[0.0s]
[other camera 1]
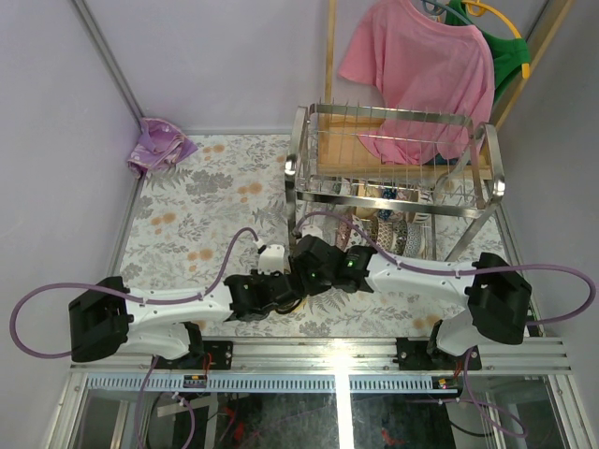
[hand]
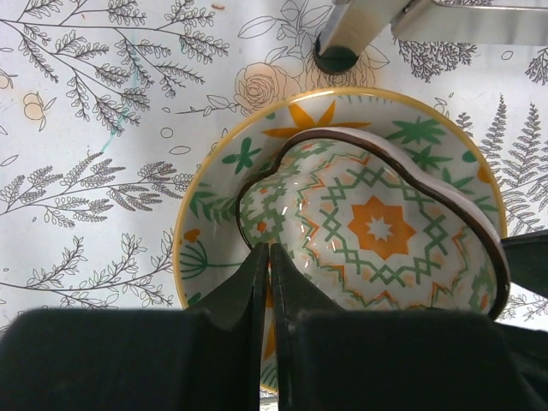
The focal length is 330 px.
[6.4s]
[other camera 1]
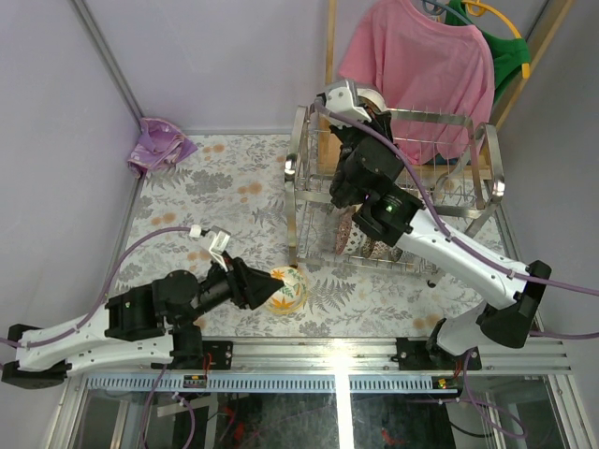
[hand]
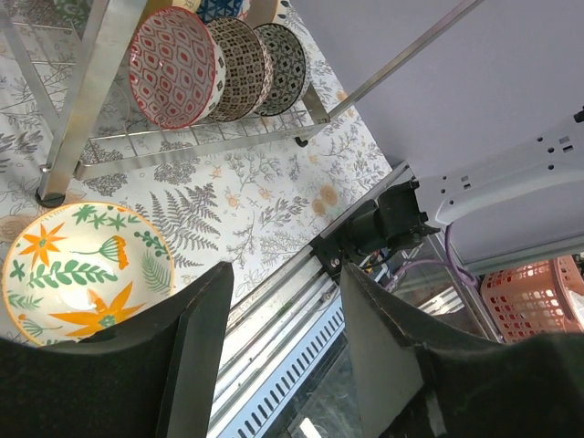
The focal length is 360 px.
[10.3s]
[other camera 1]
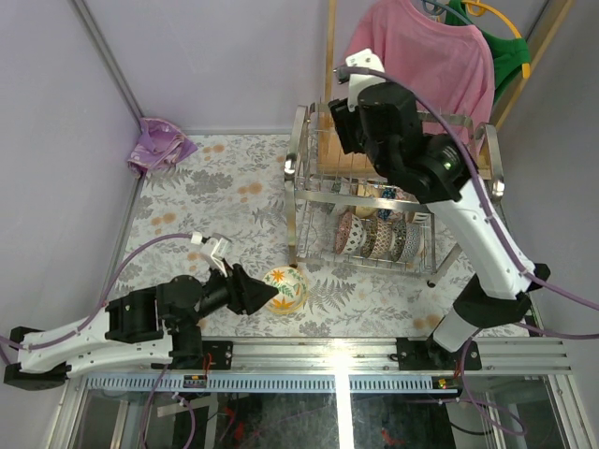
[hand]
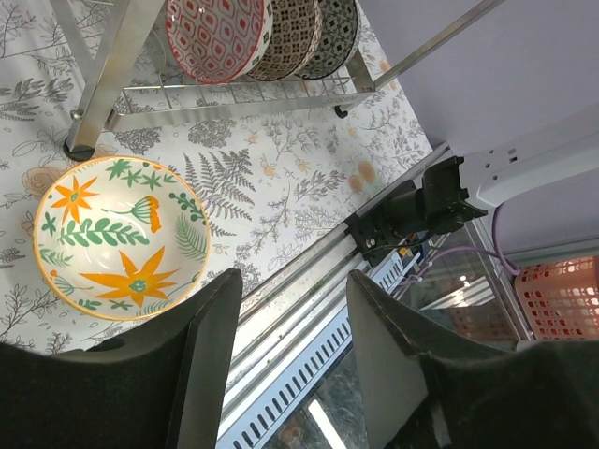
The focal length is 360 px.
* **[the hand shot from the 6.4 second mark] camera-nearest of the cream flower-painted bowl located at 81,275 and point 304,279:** cream flower-painted bowl located at 81,275
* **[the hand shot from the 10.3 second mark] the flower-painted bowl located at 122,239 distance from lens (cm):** 30.3
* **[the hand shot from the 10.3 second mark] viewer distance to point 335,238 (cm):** 49.7
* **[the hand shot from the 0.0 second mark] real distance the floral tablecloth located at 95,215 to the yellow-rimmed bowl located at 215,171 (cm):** 10.1
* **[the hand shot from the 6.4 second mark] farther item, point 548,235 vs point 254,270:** point 548,235
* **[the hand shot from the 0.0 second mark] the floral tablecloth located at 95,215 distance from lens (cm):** 18.1
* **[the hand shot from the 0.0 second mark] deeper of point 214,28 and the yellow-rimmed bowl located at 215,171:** point 214,28
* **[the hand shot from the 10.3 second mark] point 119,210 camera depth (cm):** 30.5
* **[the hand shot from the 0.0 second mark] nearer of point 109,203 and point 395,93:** point 395,93
